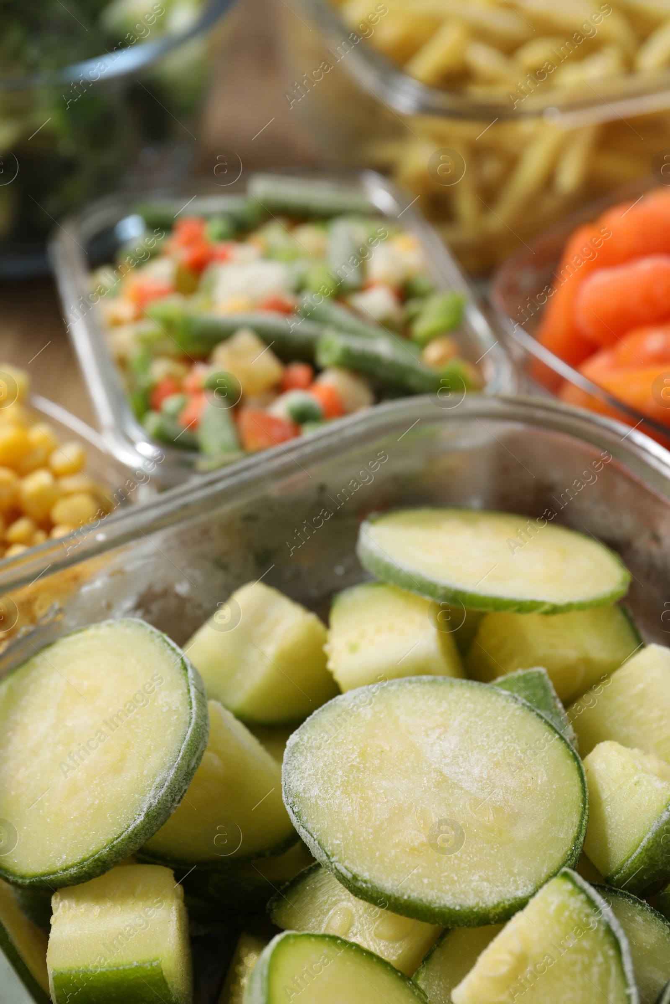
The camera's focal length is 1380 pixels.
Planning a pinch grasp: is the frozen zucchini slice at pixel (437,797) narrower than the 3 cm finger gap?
nope
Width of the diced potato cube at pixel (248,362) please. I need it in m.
0.011 m, roughly.
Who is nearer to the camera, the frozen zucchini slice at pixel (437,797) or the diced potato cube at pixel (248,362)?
It looks like the frozen zucchini slice is nearer.
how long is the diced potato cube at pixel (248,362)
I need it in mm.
close to 17 mm
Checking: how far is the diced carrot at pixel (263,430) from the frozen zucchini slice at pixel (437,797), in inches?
About 4.8 in.
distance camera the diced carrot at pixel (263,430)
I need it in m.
The diced carrot at pixel (263,430) sits about 0.321 m away.
